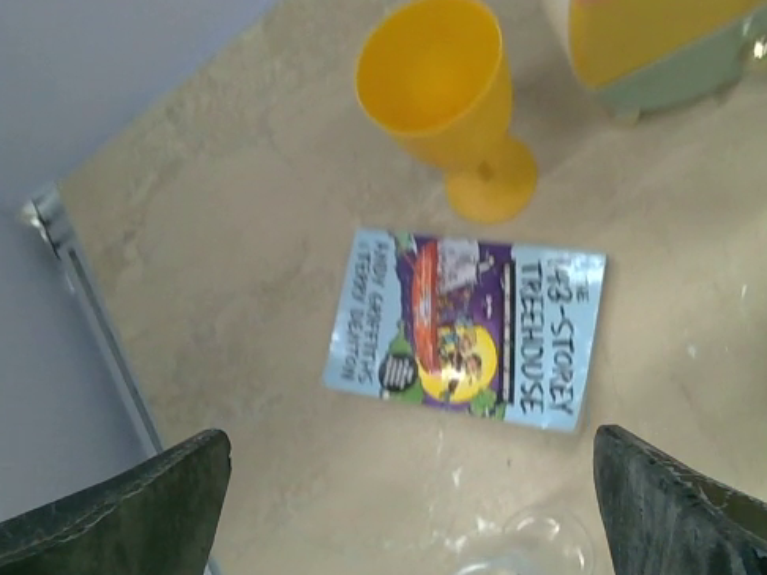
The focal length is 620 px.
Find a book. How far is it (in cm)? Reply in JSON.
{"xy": [472, 327], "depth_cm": 45.5}
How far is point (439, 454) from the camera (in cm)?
47.0
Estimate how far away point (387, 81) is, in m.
0.366
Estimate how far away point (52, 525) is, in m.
0.086
